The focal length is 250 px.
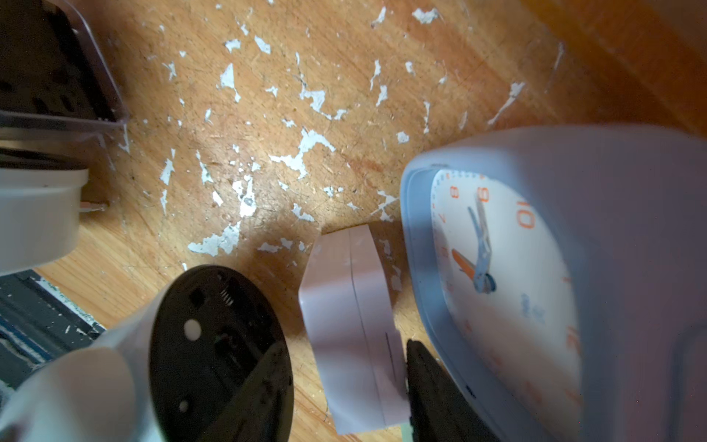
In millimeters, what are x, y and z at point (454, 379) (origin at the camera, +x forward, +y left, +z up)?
(102, -45, -63)

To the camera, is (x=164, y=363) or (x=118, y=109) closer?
(x=164, y=363)

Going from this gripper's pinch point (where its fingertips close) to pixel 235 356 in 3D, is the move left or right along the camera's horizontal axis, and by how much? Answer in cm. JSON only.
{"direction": "left", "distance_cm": 4.8}

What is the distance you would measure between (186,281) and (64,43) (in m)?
0.122

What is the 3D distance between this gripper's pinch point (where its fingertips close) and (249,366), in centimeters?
4.8

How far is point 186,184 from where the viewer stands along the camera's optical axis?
0.146m

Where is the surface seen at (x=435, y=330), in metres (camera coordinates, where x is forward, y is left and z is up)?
(0.122, -0.044, -0.053)

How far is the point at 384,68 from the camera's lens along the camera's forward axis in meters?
0.120

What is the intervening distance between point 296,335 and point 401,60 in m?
0.160

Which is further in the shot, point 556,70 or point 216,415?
point 556,70

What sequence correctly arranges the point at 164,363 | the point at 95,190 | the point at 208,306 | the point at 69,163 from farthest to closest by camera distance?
the point at 95,190 → the point at 69,163 → the point at 208,306 → the point at 164,363

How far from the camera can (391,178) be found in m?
0.132

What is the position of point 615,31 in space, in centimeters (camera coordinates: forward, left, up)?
(8.7, -9.5, 6.0)

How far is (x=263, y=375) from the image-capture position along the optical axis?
0.077m

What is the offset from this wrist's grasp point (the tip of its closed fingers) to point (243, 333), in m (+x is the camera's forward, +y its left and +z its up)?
(0.024, 0.050, -0.002)

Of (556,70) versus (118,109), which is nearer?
(556,70)

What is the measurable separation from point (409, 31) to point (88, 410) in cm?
16.7

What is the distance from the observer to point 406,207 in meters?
0.117

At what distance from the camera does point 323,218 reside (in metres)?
0.141

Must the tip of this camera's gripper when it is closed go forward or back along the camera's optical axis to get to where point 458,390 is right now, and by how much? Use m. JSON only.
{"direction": "back", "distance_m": 0.026}

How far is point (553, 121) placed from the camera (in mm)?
117

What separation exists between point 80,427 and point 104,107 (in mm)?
134

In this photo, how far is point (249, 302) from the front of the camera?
0.136m

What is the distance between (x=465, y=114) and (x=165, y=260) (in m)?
0.195

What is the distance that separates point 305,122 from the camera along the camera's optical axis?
13.0 centimetres

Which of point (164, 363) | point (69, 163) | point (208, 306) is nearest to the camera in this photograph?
point (164, 363)

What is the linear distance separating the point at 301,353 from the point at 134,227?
5.17 inches
